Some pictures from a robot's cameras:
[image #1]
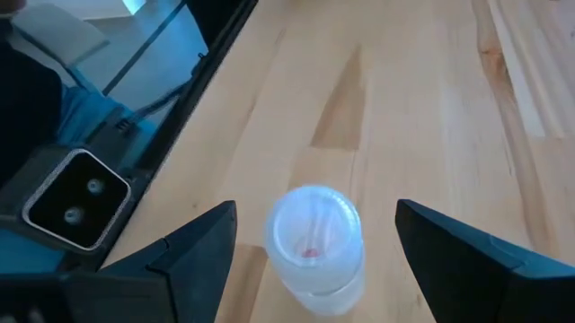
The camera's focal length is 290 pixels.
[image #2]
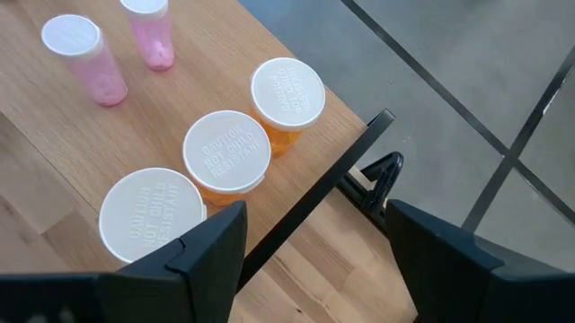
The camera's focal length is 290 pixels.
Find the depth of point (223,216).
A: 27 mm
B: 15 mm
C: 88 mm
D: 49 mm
C: 88 mm
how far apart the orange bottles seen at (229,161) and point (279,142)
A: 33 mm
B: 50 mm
B: 50 mm
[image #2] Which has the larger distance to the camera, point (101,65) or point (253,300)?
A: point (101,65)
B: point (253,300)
B: point (253,300)
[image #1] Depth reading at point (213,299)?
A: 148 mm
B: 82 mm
B: 82 mm
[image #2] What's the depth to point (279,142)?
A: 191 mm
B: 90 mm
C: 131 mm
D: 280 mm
A: 191 mm
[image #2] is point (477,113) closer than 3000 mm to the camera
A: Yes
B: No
A: Yes
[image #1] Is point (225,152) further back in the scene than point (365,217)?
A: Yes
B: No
A: Yes
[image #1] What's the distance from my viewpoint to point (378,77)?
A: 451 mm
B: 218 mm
B: 218 mm
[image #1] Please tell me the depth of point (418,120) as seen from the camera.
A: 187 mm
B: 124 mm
A: 187 mm
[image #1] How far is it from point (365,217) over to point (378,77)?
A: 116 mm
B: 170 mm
A: 116 mm
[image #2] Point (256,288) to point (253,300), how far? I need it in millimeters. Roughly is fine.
12 mm
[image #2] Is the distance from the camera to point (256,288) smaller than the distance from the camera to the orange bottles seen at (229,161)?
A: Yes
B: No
B: No
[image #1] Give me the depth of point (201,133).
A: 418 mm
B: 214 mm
B: 214 mm
